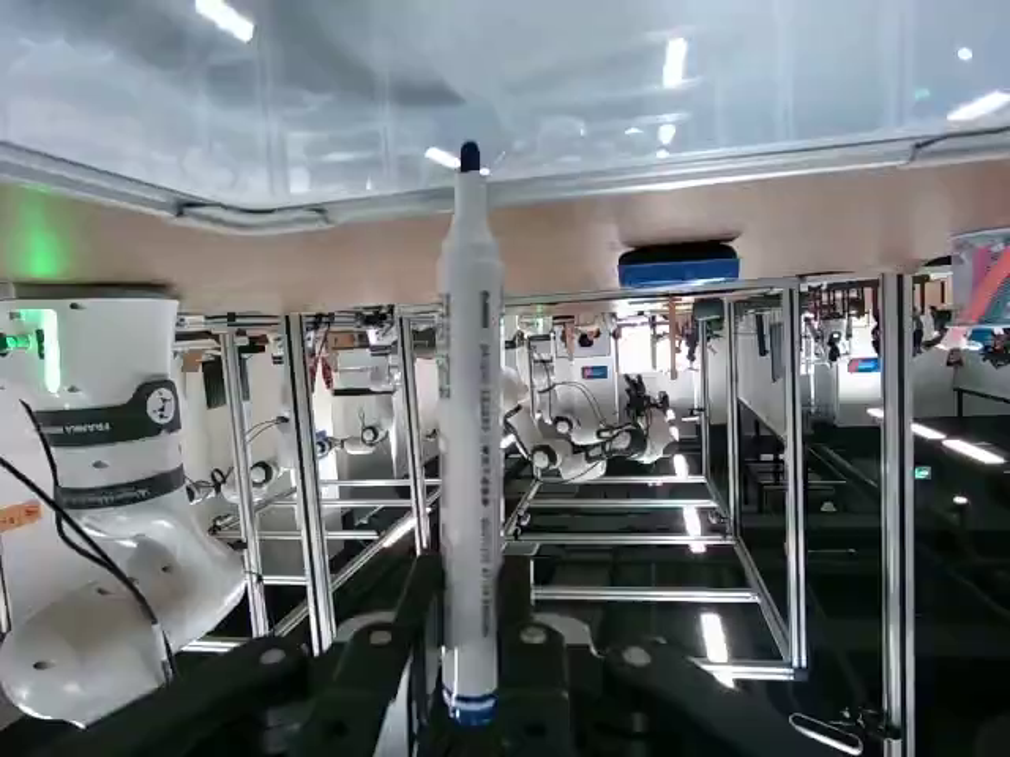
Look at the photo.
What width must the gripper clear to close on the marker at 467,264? Looks like 1.3 cm.
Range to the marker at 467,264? Roughly 12.8 cm from the viewpoint.
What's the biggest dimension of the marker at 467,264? I'd guess 13.1 cm.
